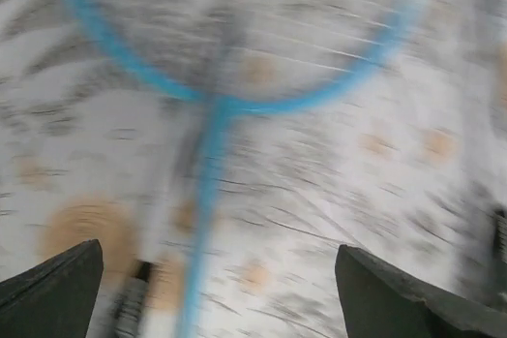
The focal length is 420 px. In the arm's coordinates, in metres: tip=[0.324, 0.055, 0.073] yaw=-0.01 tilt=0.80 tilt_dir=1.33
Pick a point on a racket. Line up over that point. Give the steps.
Racket: pixel (320, 17)
Spot straight below the gripper: (189, 226)
Error right in the image ≈ 0.069 m
Error up in the image ≈ 0.109 m
Image right, in the arm's axes = (cos(yaw), sin(yaw)) = (cos(-0.01), sin(-0.01)) = (1.000, -0.010)
Image up, in the arm's axes = (-sin(yaw), cos(yaw)) = (0.010, 1.000)
Move = error right × image right + error up × image up = 0.069 × (1.000, -0.010) + 0.109 × (0.010, 1.000) = (0.070, 0.108) m
Target = tip + move = (0.324, 0.055) + (0.070, 0.108) = (0.394, 0.163) m
Length of the move = √(0.070² + 0.108²) = 0.129 m
Lined up before the move (within 0.02 m)? 0.129 ≥ 0.02, so no
